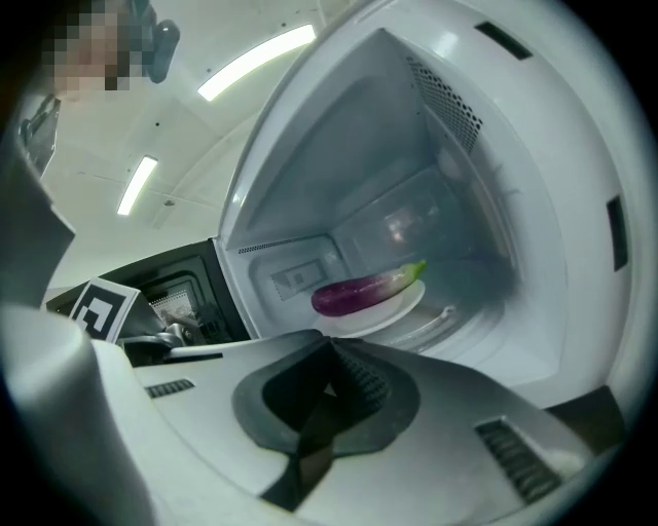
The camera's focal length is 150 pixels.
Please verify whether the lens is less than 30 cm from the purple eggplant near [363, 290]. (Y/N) Y.
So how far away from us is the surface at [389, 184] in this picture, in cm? 25.8 cm.
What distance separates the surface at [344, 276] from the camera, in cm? 38.6 cm.
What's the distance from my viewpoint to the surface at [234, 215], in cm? 15.3 cm.
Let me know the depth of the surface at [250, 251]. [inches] 9.3 in.
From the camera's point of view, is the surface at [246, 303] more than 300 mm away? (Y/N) N.
